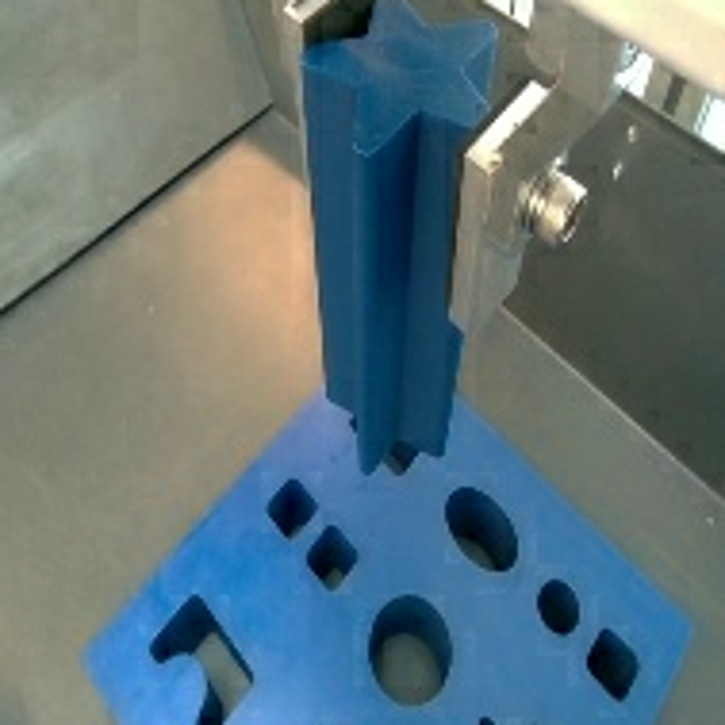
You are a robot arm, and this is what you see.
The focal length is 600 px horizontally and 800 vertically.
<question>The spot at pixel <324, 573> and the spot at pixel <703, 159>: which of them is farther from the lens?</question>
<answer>spot at pixel <324, 573></answer>
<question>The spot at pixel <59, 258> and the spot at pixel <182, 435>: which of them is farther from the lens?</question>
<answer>spot at pixel <59, 258></answer>
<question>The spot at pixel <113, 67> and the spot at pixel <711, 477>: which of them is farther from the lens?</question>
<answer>spot at pixel <113, 67></answer>
